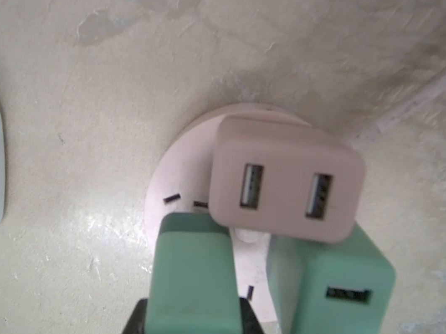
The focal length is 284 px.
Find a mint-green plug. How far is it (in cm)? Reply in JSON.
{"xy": [191, 280], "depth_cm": 8.2}
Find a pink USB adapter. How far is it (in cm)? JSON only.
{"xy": [284, 180], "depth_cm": 7.6}
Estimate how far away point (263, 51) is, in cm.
13.8
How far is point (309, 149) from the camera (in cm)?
7.4
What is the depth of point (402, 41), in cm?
13.0
